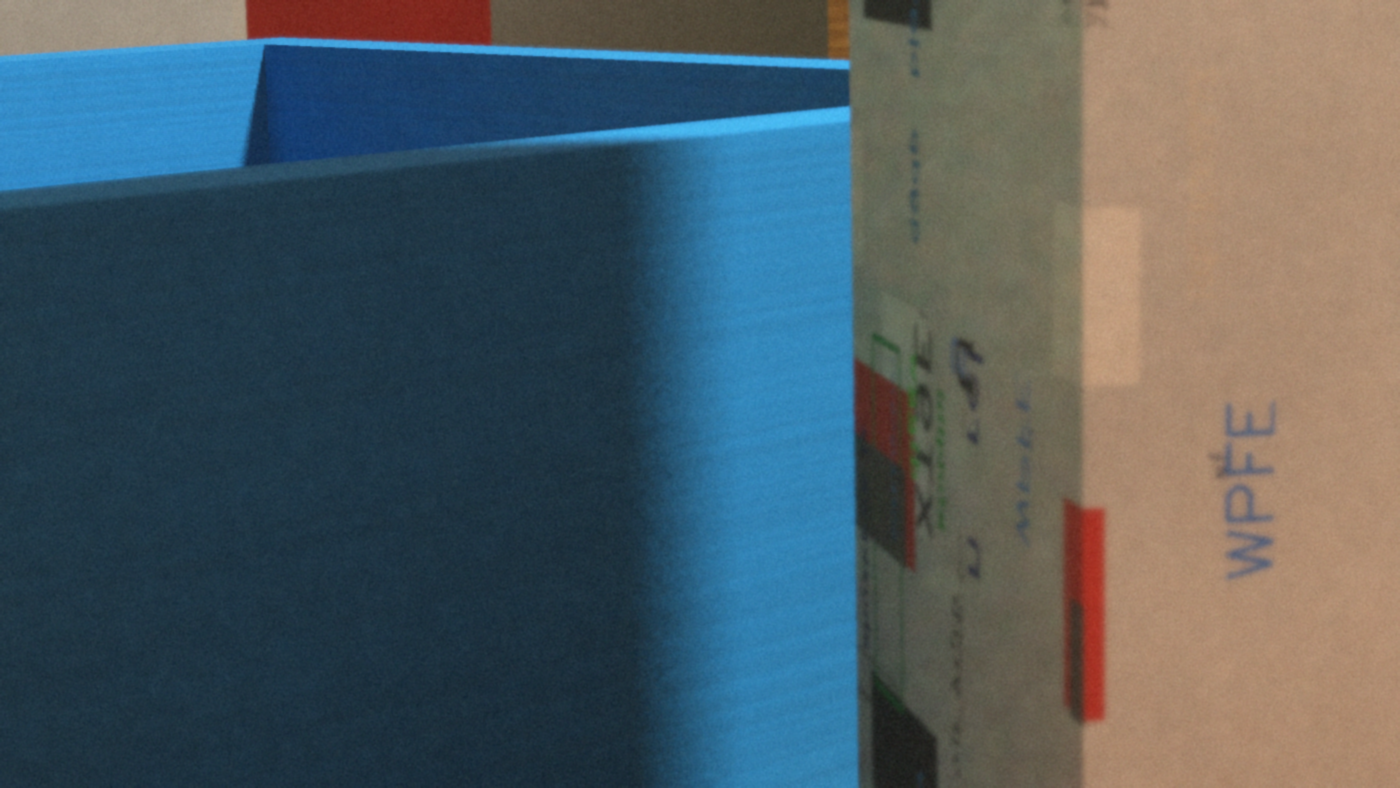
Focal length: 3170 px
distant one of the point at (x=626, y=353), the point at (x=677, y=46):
The point at (x=677, y=46)
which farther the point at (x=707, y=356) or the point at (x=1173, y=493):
The point at (x=707, y=356)
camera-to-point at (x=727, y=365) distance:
329 millimetres
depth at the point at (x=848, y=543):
345 millimetres
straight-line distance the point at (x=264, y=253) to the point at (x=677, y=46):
3047 millimetres
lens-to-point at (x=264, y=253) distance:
285 millimetres
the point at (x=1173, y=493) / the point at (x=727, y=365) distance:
109 millimetres
